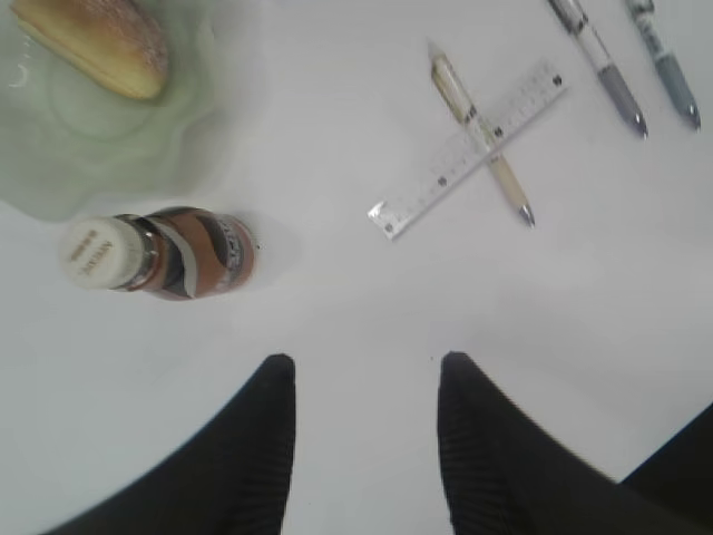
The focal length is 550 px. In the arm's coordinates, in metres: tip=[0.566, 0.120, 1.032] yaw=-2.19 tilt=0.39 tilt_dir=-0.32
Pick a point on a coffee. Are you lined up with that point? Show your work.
Coffee: pixel (168, 251)
Going straight down, the gripper lands at: (408, 295)
Offset right in the picture: about -0.116 m
Offset up in the picture: about 0.030 m
Picture right, in the arm's axes = (cos(yaw), sin(yaw)) = (cos(-2.19), sin(-2.19)) = (-0.580, -0.814)
Picture up, in the arm's axes = (-sin(yaw), cos(yaw)) = (0.814, -0.580)
Move = offset right * picture right + offset up * picture up = -0.116 * (-0.580, -0.814) + 0.030 * (0.814, -0.580) = (0.092, 0.077) m
New position = tip + move = (0.566, 0.120) + (0.092, 0.077) = (0.658, 0.197) m
Distance to move = sqrt(0.092^2 + 0.077^2) = 0.120 m
Lined up (within 0.02 m)? 0.120 >= 0.02, so no
